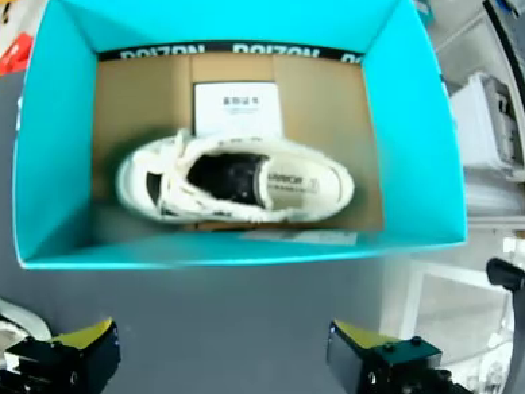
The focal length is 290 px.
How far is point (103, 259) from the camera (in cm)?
21.0
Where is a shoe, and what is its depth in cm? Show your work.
Location: (178, 180)
Edge pixels: (234, 138), (234, 220)
Size in the image = 220 - 138 = 82 px
Real size ≈ 7.8 cm
Depth = focal length * real size / size in the image = 290 * 7.8 / 82 = 27.6 cm
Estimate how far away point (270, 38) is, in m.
0.31
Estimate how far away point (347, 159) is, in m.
0.34
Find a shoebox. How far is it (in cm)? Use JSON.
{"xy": [119, 65], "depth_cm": 33.5}
